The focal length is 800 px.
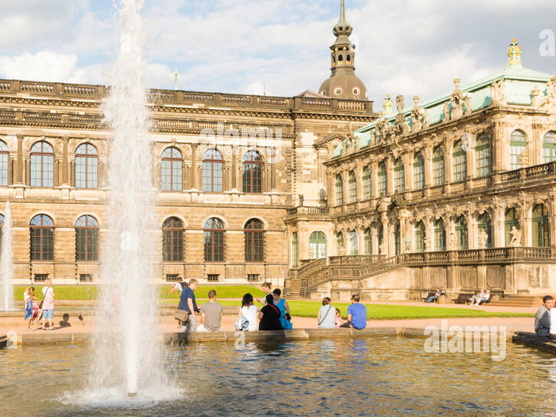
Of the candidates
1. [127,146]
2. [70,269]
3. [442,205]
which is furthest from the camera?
[70,269]

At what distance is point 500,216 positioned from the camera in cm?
4607

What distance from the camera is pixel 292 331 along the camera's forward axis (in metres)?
21.9

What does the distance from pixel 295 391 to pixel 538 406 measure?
395 centimetres

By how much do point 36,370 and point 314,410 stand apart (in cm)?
705

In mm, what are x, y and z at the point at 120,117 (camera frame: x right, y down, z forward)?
(-3708, -2144, 18545)

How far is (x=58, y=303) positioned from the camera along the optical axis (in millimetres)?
37750

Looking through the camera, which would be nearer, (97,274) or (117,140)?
(117,140)

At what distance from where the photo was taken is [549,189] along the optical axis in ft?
139

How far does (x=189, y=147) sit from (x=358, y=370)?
51.0 metres

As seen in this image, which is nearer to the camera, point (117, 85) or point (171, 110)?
point (117, 85)

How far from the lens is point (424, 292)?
156 feet

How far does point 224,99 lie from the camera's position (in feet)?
226

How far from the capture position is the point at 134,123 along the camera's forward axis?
1796cm

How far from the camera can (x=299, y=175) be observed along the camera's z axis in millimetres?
68542

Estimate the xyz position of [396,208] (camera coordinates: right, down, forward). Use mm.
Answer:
(8154, -18, 55669)

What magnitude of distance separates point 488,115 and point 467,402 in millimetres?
35831

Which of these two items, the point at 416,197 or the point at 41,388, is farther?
the point at 416,197

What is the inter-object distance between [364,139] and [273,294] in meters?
42.2

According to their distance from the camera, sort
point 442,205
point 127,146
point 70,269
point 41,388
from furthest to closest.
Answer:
point 70,269 → point 442,205 → point 127,146 → point 41,388

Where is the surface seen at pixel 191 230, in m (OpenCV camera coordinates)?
(-7.16, 1.80, 65.41)

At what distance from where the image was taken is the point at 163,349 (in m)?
19.2

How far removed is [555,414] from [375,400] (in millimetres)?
2706
